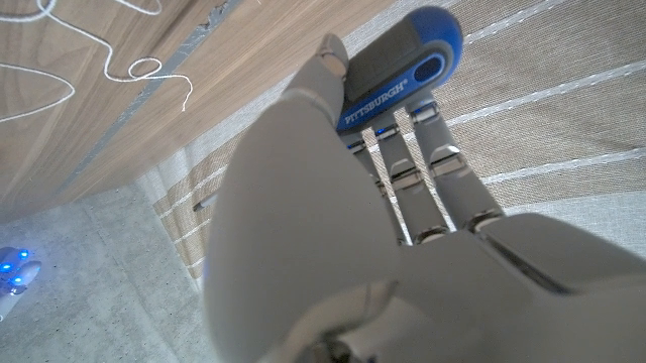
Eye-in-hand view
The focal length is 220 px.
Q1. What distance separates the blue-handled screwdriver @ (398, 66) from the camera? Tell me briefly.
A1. The blue-handled screwdriver @ (398, 66) has a depth from the camera of 9.8 cm.

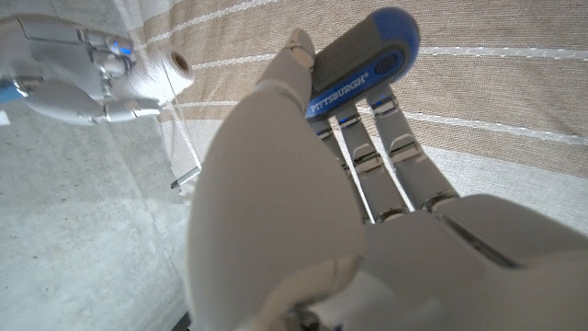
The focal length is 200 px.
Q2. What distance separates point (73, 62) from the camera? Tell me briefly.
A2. Point (73, 62) has a depth from the camera of 25.0 cm.

